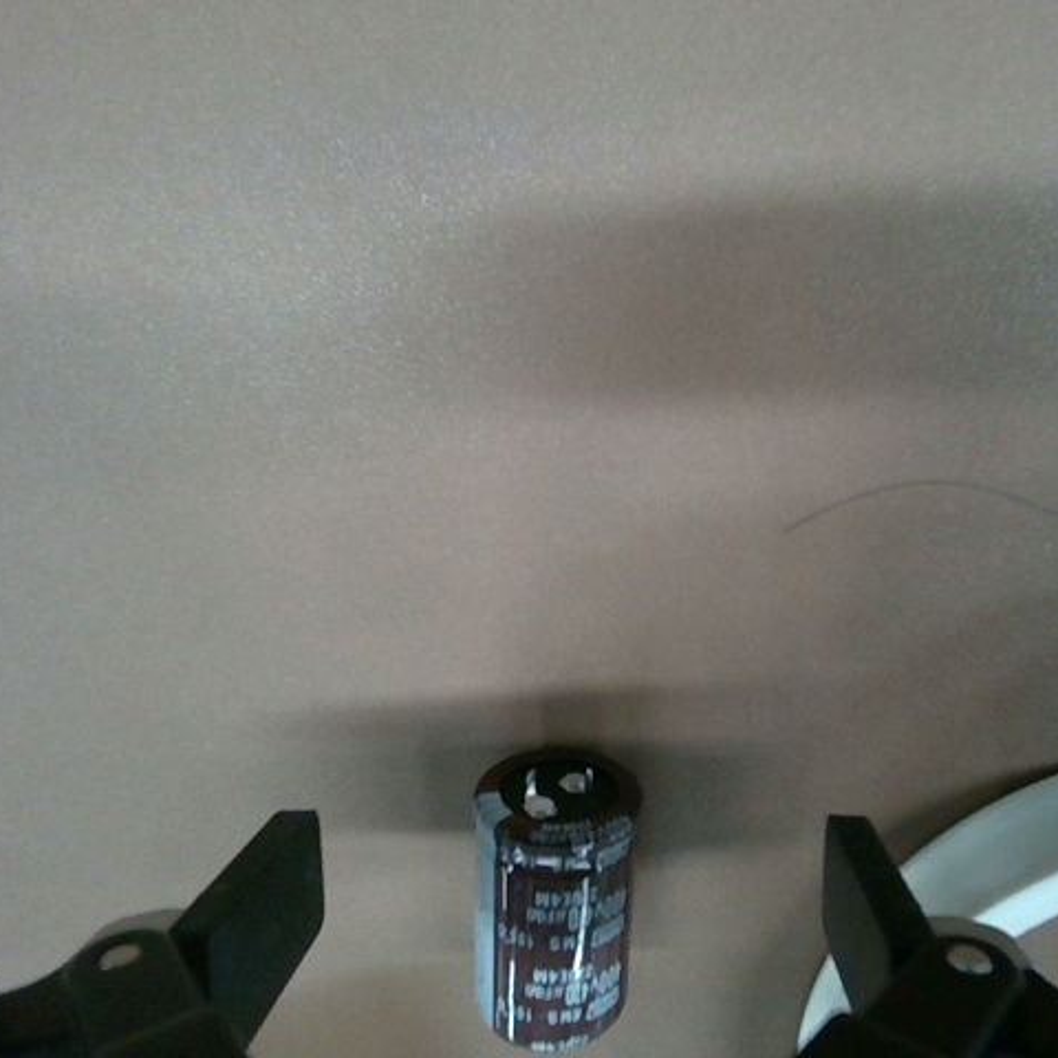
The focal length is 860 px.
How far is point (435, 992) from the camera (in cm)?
18.7
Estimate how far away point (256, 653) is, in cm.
16.6
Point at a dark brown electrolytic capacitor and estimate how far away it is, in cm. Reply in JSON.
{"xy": [558, 893], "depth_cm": 14.5}
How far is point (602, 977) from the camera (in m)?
0.153
